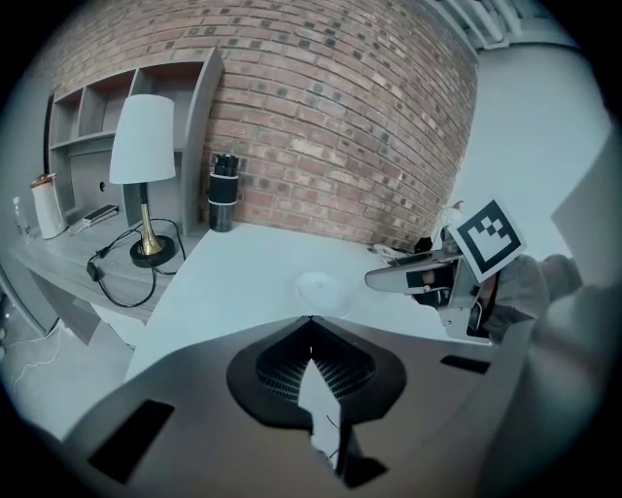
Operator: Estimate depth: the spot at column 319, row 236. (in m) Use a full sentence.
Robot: Looking through the camera, the spot at column 319, row 236 is about 0.670m away.
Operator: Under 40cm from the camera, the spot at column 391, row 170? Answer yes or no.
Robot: No.
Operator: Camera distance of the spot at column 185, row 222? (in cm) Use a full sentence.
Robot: The spot at column 185, row 222 is at a depth of 38.9cm.
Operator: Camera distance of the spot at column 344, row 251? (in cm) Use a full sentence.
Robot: Seen from the camera, the spot at column 344, row 251 lies at a depth of 61.4cm.
